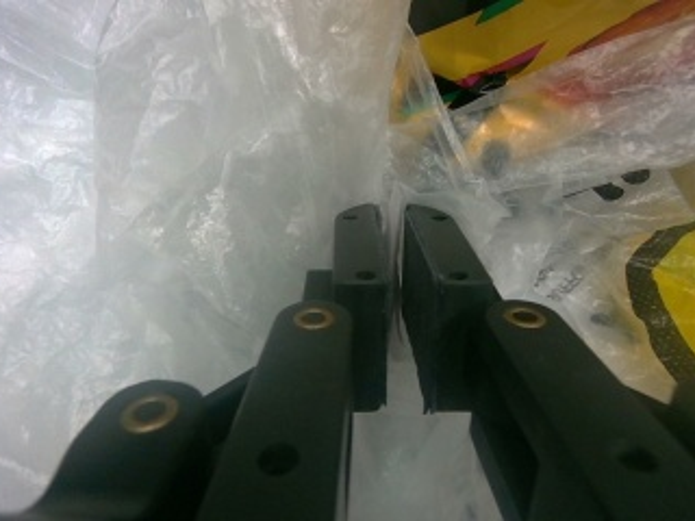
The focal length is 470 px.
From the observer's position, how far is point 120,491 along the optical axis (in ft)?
0.171

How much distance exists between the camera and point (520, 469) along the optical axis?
0.213 ft

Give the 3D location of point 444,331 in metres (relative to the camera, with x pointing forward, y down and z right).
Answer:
(0.082, 0.012, 0.017)

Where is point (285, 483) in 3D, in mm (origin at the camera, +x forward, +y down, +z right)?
(51, 24, -7)

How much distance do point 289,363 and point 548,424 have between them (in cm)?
3.6

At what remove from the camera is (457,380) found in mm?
83

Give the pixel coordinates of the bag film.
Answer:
[224,163]

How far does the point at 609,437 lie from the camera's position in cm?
5.4

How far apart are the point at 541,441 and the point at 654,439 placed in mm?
12

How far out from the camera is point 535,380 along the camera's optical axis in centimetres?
6.4

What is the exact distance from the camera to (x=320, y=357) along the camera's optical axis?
71 millimetres

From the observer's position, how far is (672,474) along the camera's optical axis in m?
0.049

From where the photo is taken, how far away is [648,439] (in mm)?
53
